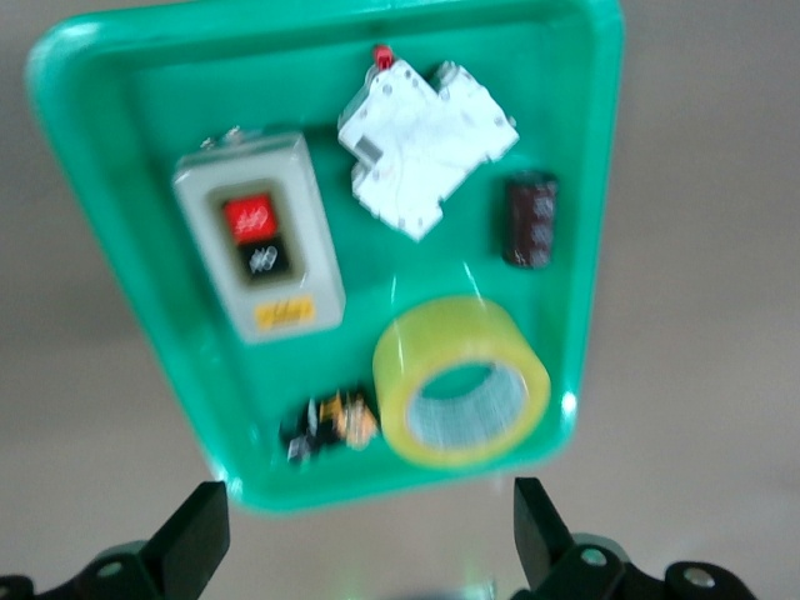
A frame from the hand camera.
Operator: With the camera's leftward direction counted as positive, is the sideways correction the gripper needs to line up with the tape positive or negative?
Robot: negative
Operator: A gripper heading camera-right to come level with the tape halts here. Which error is this, overshot or stopped short?
Robot: stopped short
